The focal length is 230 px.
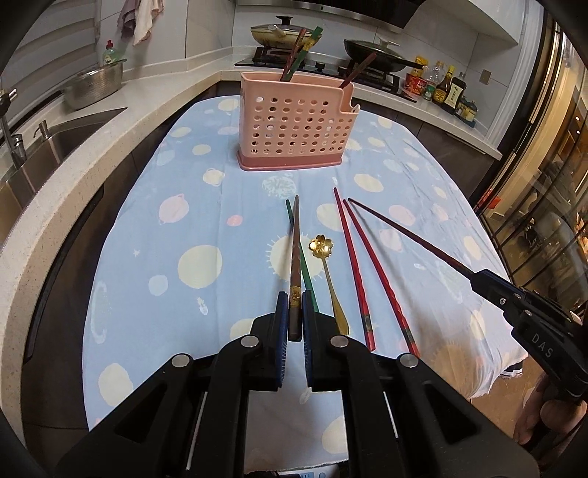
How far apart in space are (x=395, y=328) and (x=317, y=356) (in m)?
0.187

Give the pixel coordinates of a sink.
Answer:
[55,139]

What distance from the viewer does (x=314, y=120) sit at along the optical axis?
0.297m

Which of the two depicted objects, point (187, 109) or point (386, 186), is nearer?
point (386, 186)

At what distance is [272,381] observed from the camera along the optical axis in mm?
61

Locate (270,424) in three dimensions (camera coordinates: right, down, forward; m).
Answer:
(-0.020, 0.157, 0.143)

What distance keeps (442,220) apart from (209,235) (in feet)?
1.257

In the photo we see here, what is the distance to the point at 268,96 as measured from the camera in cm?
24.7

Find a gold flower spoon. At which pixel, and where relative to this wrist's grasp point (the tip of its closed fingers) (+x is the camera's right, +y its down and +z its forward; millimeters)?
[321,246], offset (31, -26, 128)

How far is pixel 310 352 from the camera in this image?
0.074m

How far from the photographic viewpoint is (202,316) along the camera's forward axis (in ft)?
0.636

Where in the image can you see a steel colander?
[96,85]

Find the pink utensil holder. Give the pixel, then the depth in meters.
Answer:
(294, 124), 0.294 meters

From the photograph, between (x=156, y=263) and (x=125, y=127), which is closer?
(x=156, y=263)

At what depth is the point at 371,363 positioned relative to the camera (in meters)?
0.062

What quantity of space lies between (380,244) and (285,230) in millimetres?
128

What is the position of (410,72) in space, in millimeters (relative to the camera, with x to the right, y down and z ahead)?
(688, -987, 942)

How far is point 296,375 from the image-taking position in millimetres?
175

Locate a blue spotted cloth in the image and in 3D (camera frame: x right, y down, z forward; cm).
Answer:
[191, 220], at (-12.8, -2.2, 26.0)

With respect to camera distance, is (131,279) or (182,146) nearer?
(131,279)

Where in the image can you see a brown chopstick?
[294, 257]

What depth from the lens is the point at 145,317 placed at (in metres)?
0.179
